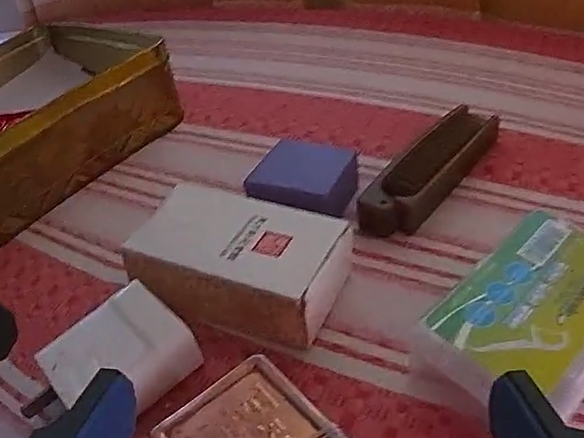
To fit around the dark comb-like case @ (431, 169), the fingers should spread 0.03m.
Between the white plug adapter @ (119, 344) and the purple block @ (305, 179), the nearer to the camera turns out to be the white plug adapter.
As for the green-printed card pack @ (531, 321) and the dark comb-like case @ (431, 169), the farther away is the dark comb-like case.
